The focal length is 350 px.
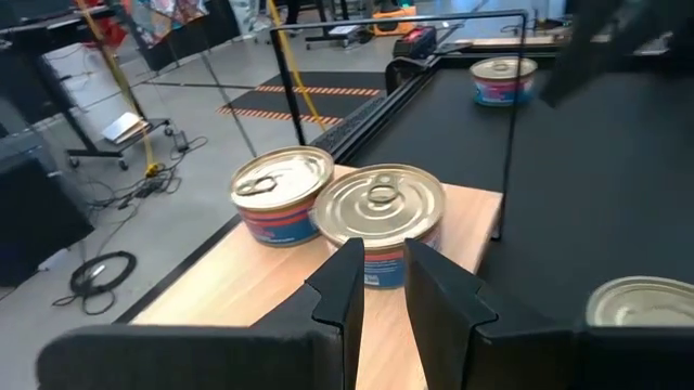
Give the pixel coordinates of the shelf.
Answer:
(271, 298)

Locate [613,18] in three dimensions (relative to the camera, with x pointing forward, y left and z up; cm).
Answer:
(12.2, -9.3, 6.3)

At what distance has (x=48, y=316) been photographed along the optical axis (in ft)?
4.99

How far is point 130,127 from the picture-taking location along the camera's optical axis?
107.60 inches

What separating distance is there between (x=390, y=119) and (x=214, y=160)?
2158 mm

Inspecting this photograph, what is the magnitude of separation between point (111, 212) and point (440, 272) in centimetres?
252.9

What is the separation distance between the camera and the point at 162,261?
66.30 inches

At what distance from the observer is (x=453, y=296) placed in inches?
2.72

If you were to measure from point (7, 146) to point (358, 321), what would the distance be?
2.44 metres

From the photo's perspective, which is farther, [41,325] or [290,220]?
[41,325]

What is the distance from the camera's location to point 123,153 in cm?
278.1

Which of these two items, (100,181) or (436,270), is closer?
(436,270)

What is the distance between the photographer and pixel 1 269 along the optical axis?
1.70 metres

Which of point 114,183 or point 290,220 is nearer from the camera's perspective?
point 290,220

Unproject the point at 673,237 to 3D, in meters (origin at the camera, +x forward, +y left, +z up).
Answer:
(0.274, -0.256, -0.031)

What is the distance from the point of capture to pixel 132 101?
2876 millimetres

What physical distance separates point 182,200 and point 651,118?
2171 mm

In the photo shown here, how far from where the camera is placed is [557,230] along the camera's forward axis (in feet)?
0.99
